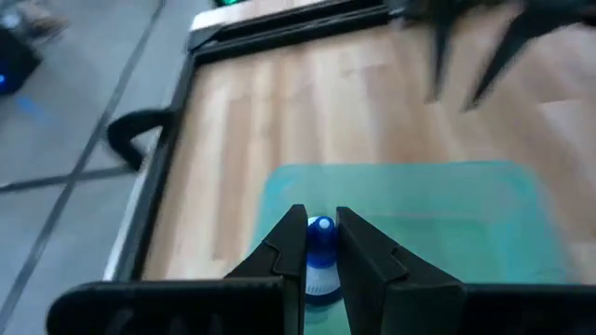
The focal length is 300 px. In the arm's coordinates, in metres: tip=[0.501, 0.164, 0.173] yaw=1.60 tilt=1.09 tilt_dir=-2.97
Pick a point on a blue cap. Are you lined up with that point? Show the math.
Blue cap: pixel (321, 231)
Where the gripper would land, going straight down: (371, 330)
Gap right in the picture ≈ 0.000 m
Gap up in the picture ≈ -0.009 m (as if seen from straight overhead; perspective puts the point's pixel above the landing spot)
Picture right, in the arm's axes = (cos(yaw), sin(yaw)) = (cos(1.60), sin(1.60)) = (-0.029, 1.000)
Picture up, in the arm's axes = (-sin(yaw), cos(yaw)) = (-1.000, -0.029)
Move = gap right × picture right + gap up × picture up = 0.000 × (-0.029, 1.000) + (-0.009) × (-1.000, -0.029) = (0.009, 0.000) m
Target = tip + move = (0.501, 0.164) + (0.009, 0.000) = (0.510, 0.164) m
Distance to move = √(0.009² + 0.000²) = 0.009 m
Lined up (within 0.02 m)? 0.009 < 0.02, so yes
